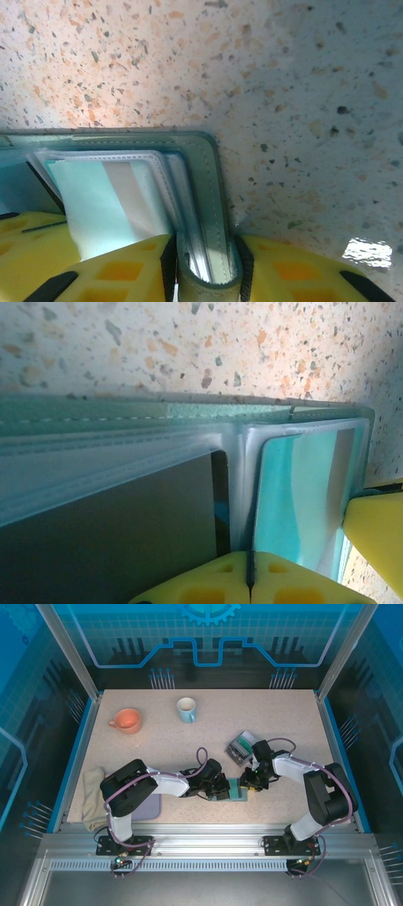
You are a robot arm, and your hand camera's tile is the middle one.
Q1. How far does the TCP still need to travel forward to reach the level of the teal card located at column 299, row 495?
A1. 2 cm

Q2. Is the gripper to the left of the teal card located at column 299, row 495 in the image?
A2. Yes

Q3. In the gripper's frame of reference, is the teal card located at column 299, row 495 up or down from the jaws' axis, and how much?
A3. Up 1 cm

